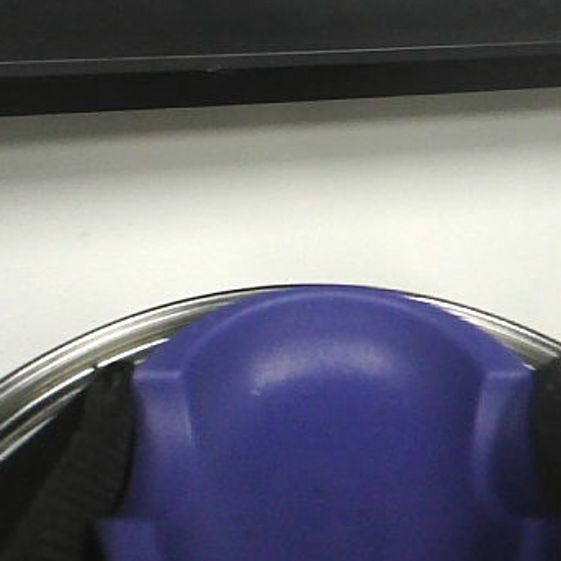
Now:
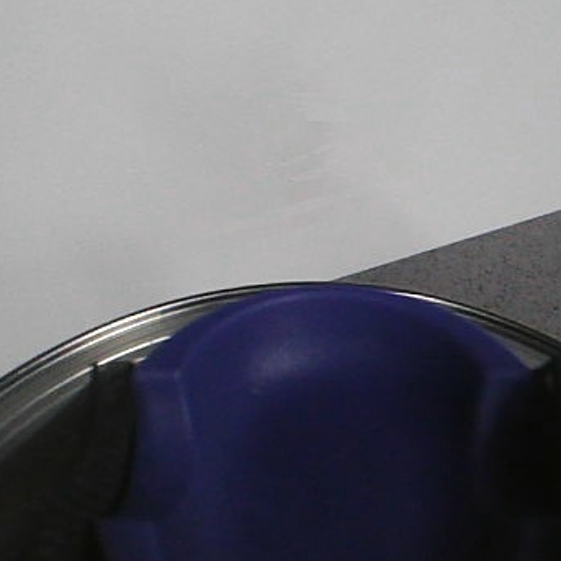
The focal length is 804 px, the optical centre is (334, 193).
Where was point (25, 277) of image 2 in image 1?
hidden
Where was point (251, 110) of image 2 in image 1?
hidden
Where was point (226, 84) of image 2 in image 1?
hidden
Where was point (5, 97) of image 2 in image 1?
hidden
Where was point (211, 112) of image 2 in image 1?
hidden
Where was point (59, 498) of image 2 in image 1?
on the gripper
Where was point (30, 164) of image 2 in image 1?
hidden
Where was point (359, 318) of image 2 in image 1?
moved
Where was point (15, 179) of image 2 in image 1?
hidden
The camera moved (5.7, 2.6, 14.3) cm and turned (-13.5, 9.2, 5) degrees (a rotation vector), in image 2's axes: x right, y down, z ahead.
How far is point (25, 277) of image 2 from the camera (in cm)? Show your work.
Same point in image 1: hidden, so can't triangulate
Depth by eye ≈ 37.3 cm
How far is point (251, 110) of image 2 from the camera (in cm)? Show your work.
Same point in image 1: hidden, so can't triangulate
Depth by eye ≈ 38.2 cm
